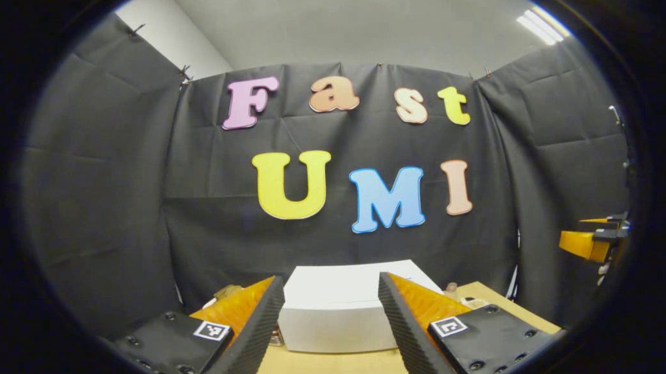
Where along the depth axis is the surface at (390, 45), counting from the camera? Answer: That's 176.0 centimetres.
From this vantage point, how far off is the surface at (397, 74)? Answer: 103.6 centimetres from the camera.
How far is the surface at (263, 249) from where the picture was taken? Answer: Close to 81.0 centimetres.
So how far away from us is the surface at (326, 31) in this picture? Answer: Looks like 167.9 centimetres.
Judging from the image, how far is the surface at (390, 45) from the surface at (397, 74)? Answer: About 130.3 centimetres, straight-line.
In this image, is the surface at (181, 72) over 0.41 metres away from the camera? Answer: yes
